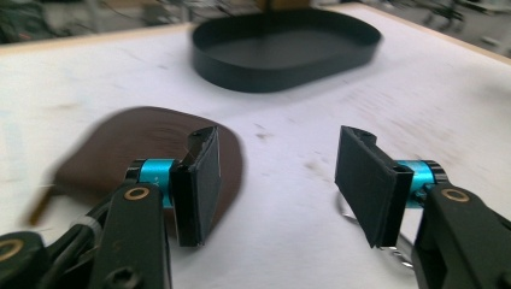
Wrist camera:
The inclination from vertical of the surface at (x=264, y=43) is 88 degrees.
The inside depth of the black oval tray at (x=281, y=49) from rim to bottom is 2.8 cm.
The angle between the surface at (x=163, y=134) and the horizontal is 1 degree.
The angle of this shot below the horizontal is 43 degrees.
